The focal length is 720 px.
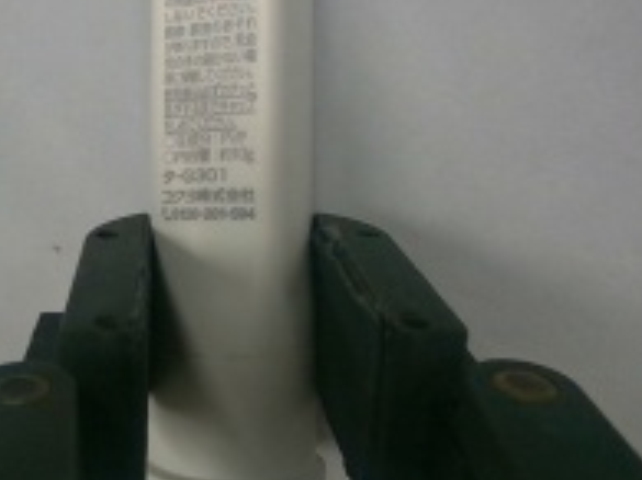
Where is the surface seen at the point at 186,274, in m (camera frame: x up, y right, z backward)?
(-0.005, -0.018, -0.092)

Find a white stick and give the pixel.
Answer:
(225, 136)

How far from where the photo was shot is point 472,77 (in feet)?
0.358

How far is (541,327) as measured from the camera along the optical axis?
4.28 inches

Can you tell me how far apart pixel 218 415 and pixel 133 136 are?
0.179 feet

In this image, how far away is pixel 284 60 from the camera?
92mm

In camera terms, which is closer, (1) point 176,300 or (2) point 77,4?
(1) point 176,300

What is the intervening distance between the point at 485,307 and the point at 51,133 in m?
0.079

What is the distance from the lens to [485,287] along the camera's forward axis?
0.361 ft

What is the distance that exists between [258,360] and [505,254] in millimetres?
40

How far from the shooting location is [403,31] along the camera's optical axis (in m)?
0.111

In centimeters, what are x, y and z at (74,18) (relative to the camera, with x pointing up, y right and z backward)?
(4.0, -4.4, -12.3)

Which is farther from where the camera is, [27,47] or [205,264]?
[27,47]

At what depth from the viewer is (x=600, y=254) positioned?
0.350 ft

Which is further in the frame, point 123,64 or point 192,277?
point 123,64

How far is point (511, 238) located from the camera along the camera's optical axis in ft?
0.358

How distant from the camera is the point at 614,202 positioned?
0.348ft
